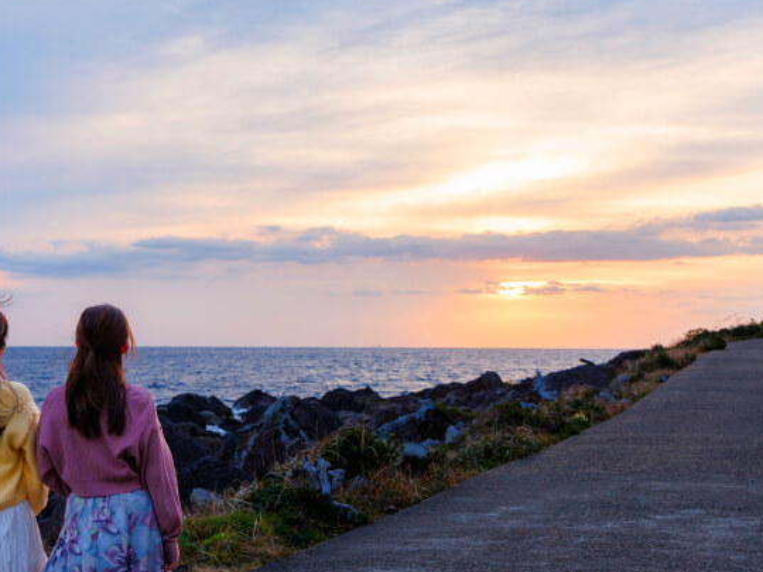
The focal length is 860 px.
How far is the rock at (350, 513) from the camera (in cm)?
701.6
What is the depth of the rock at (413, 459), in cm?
864.1
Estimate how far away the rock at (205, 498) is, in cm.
965.6
